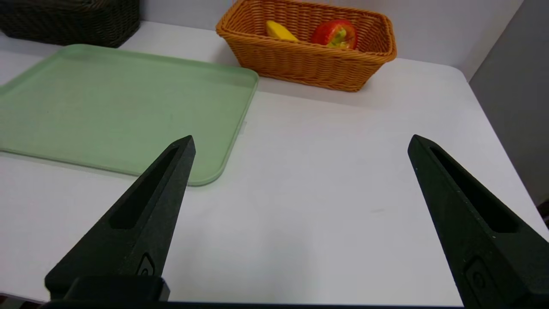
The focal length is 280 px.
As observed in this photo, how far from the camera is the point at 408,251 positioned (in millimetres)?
300

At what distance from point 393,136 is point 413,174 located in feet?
0.250

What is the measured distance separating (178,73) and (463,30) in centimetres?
55.9

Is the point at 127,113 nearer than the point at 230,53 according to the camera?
Yes

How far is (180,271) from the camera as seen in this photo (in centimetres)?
27.2

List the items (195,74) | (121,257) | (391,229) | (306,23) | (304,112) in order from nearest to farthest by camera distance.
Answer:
(121,257) → (391,229) → (304,112) → (195,74) → (306,23)

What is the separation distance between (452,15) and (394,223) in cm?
45.2

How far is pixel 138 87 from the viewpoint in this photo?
18.44 inches

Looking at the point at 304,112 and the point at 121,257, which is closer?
the point at 121,257

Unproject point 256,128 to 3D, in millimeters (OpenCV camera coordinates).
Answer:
(-31, -41, 420)

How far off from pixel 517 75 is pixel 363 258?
0.633 metres

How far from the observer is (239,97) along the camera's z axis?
0.469 meters

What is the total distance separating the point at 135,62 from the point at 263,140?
1.033ft

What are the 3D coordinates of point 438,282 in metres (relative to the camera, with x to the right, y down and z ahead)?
(0.164, 0.128, 0.280)

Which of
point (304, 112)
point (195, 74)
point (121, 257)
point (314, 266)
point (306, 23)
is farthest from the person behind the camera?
point (306, 23)

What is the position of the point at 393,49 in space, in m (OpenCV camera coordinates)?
(0.180, -0.166, 0.429)

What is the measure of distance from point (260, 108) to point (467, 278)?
40.2cm

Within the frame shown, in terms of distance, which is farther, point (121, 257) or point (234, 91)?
point (234, 91)

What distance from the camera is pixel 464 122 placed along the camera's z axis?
464 mm

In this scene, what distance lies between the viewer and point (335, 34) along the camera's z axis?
0.475m

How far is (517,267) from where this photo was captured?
0.063 meters

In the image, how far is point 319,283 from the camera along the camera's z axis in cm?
27.2

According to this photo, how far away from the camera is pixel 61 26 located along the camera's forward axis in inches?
19.52
